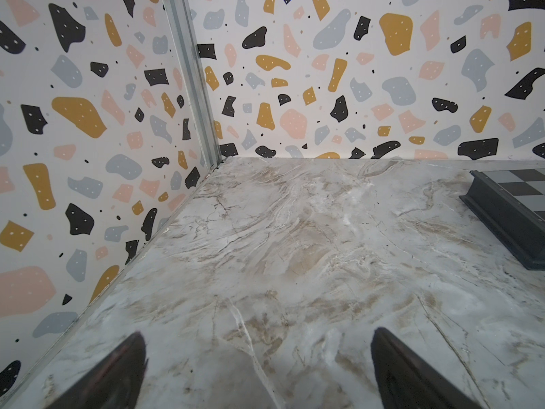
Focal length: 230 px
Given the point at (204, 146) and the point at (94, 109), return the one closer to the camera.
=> point at (94, 109)
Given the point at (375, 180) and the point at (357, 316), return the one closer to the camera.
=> point at (357, 316)
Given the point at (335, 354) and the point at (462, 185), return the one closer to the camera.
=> point at (335, 354)
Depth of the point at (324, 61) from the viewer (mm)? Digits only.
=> 425
